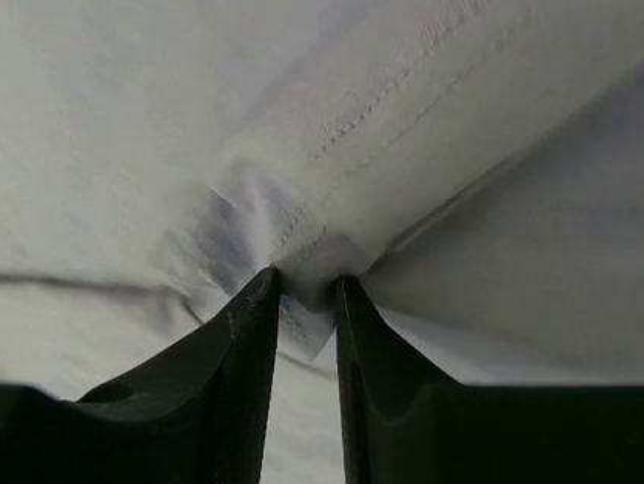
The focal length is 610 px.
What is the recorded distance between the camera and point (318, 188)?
137 millimetres

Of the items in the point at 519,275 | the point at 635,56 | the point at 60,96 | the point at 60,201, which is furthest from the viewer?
the point at 60,201

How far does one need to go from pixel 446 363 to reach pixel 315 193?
5.9 cm

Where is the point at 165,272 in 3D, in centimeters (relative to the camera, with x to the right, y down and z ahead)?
(-5.1, 1.0, 19.8)

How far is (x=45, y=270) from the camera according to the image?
0.821ft

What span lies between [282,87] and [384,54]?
0.03m

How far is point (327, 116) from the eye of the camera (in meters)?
0.12

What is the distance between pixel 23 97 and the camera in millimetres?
185

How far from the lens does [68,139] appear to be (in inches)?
7.25

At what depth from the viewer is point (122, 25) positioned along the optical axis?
14.3cm

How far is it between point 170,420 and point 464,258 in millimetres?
75

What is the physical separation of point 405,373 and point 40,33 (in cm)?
13.9

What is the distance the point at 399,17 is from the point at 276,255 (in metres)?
0.07

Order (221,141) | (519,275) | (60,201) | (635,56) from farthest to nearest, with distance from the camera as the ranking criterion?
(60,201)
(221,141)
(519,275)
(635,56)

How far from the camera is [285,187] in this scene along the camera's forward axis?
5.64 inches

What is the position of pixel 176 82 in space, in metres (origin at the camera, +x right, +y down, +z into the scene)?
(-0.035, -0.038, 0.144)

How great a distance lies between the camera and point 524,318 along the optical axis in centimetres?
12.9

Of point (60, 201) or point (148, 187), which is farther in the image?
point (60, 201)

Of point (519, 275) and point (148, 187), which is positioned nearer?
point (519, 275)

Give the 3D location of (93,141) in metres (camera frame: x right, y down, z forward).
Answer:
(-0.067, -0.030, 0.177)

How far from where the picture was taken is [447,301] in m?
0.14

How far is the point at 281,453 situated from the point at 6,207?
14.2cm

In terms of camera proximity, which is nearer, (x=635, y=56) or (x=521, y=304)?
(x=635, y=56)
